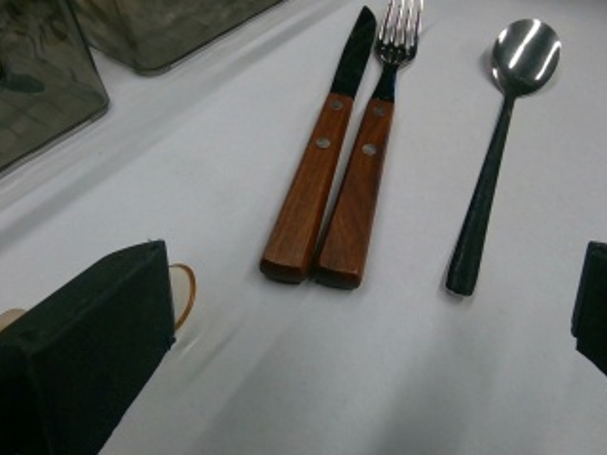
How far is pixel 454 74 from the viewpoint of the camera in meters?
0.219

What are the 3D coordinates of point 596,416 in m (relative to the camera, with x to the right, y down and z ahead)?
(0.086, 0.055, 0.113)

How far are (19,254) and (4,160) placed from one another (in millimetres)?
44

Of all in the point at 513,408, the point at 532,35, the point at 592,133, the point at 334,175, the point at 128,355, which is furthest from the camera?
the point at 532,35

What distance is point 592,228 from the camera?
15.5 centimetres

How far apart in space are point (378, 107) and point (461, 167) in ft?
0.154

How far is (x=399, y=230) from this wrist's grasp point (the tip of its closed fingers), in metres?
0.045

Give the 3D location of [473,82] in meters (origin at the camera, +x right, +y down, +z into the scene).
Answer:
(0.092, -0.078, 0.215)

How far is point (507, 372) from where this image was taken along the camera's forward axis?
0.396 feet

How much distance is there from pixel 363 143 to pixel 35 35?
12.6 cm

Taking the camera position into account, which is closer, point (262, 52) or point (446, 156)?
point (446, 156)

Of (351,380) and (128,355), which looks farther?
(351,380)

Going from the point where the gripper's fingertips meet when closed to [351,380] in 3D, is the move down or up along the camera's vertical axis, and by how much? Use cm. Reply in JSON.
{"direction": "down", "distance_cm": 3.8}

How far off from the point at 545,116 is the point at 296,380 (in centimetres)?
17.9

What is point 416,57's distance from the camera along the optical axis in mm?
228

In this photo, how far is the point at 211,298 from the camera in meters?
0.136

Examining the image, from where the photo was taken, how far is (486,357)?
12.4 centimetres

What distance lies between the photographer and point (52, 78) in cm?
16.5

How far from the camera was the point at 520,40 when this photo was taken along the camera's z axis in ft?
0.699

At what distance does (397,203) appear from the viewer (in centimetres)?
16.1

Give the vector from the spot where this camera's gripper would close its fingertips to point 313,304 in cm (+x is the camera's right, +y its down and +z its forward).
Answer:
(-1.5, 1.9, 2.3)

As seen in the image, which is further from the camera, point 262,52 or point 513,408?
point 262,52

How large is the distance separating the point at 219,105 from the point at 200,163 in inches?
1.55

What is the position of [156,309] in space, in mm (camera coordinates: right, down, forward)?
(-28, 16, 81)

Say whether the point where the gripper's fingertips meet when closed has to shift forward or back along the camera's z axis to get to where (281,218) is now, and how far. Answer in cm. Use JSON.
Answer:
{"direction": "forward", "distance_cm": 3.4}

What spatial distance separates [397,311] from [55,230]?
4.83 inches

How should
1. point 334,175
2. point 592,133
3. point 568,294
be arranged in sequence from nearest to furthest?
point 568,294 < point 334,175 < point 592,133
